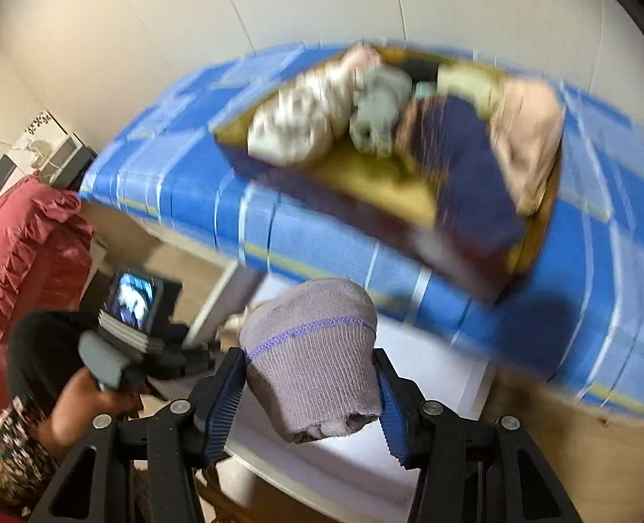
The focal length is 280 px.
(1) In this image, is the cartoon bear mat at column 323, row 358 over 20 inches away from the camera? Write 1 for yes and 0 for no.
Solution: cartoon bear mat not visible
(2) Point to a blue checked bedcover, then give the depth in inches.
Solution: column 316, row 232, 8.6 inches
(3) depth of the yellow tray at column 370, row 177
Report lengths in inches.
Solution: 9.1
